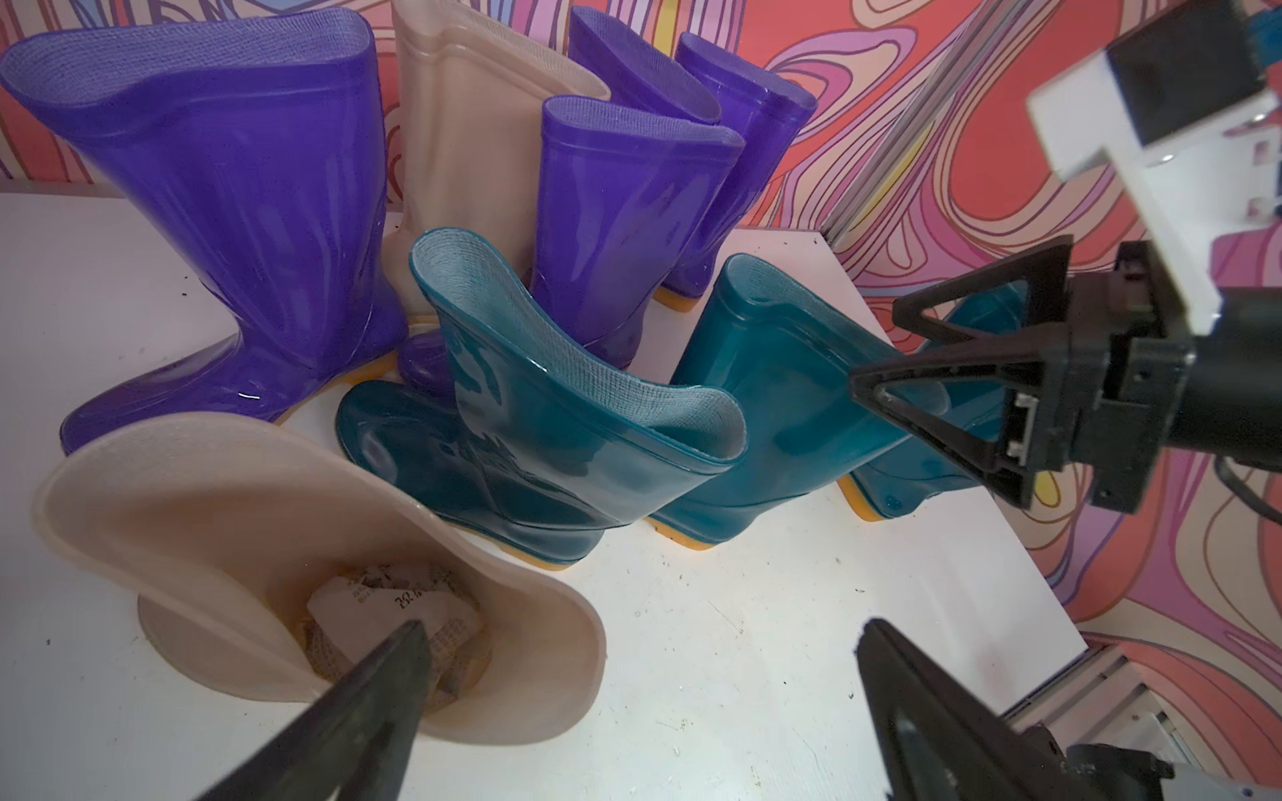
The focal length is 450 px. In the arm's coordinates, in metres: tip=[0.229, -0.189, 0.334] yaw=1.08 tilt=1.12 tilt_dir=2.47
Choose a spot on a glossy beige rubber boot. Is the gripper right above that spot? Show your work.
Glossy beige rubber boot: pixel (216, 512)
Going straight down, the gripper lands at: (569, 679)
Error right in the picture ≈ -0.131 m
Error up in the picture ≈ 0.049 m
Picture right, in the arm's axes = (cos(yaw), sin(yaw)) = (cos(1.08), sin(1.08)) = (0.471, 0.882)
Picture up, in the arm's axes = (-sin(yaw), cos(yaw)) = (-0.882, 0.471)
Move = error right · picture right + error up · picture up = -0.131 · (0.471, 0.882) + 0.049 · (-0.882, 0.471) = (-0.105, -0.092) m
Goal = tip + move = (0.229, -0.189) + (-0.105, -0.092) = (0.124, -0.281) m
Length of the move = √((-0.105)² + (-0.092)²) = 0.140 m
Lined up (within 0.02 m)? 0.140 ≥ 0.02, so no
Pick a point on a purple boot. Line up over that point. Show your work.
Purple boot: pixel (634, 171)
Going straight down, the gripper lands at: (569, 679)
Error right in the picture ≈ 0.019 m
Error up in the picture ≈ 0.290 m
Picture right, in the arm's axes = (cos(yaw), sin(yaw)) = (cos(1.08), sin(1.08)) = (0.471, 0.882)
Picture up, in the arm's axes = (-sin(yaw), cos(yaw)) = (-0.882, 0.471)
Move = error right · picture right + error up · picture up = 0.019 · (0.471, 0.882) + 0.290 · (-0.882, 0.471) = (-0.247, 0.153) m
Goal = tip + move = (0.229, -0.189) + (-0.247, 0.153) = (-0.018, -0.036) m
Length of the move = √((-0.247)² + 0.153²) = 0.291 m
Lined up before the move (within 0.02 m)? 0.291 ≥ 0.02, so no
